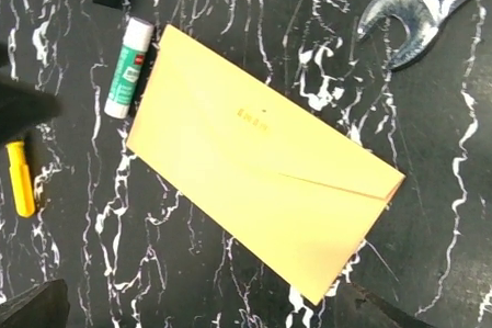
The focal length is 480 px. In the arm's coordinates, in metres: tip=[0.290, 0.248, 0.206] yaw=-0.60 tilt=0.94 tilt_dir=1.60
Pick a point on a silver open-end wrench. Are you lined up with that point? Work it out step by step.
Silver open-end wrench: at (421, 3)
Where the gripper would land if it went straight down: (397, 225)
Offset right in the picture ~ 0.012 m
Offset up in the picture ~ 0.126 m
Picture right, in the arm's axes = (cos(yaw), sin(yaw)) = (cos(-0.60), sin(-0.60)) = (0.825, -0.565)
Picture up, in the arm's axes = (-sin(yaw), cos(yaw)) = (0.565, 0.825)
Move = offset right * picture right + offset up * picture up = 0.012 * (0.825, -0.565) + 0.126 * (0.565, 0.825) = (0.081, 0.097) m
New position = tip + move = (0.290, 0.248) + (0.081, 0.097) = (0.371, 0.345) m
Distance to move = sqrt(0.081**2 + 0.097**2) = 0.126 m
Lined up (within 0.02 m)? 0.126 >= 0.02, so no
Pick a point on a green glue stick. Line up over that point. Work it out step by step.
Green glue stick: at (136, 40)
Where the gripper would land if it went straight down: (397, 225)
Offset right in the picture ~ -0.203 m
Offset up in the picture ~ 0.136 m
Picture right, in the arm's axes = (cos(yaw), sin(yaw)) = (cos(-0.60), sin(-0.60)) = (0.825, -0.565)
Picture up, in the arm's axes = (-sin(yaw), cos(yaw)) = (0.565, 0.825)
Move = offset right * picture right + offset up * picture up = -0.203 * (0.825, -0.565) + 0.136 * (0.565, 0.825) = (-0.091, 0.227) m
New position = tip + move = (0.290, 0.248) + (-0.091, 0.227) = (0.199, 0.475) m
Distance to move = sqrt((-0.091)**2 + 0.227**2) = 0.245 m
Lined up to begin with (within 0.02 m)? 0.245 >= 0.02, so no
